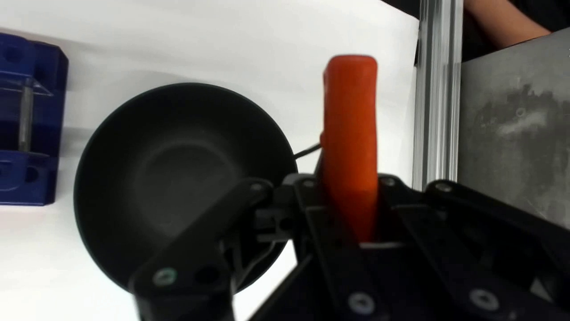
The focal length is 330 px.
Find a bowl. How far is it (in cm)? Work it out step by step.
Pixel: (111, 134)
Endpoints: (78, 229), (257, 105)
Size in the image = sqrt((257 - 78)**2 + (229 - 105)**2) = 218 px
True size ~ 16.1 cm
Depth = focal length * true size / size in the image = 330 * 16.1 / 218 = 24.4 cm
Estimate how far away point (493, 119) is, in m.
0.37
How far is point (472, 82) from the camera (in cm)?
39.9
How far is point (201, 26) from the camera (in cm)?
32.3
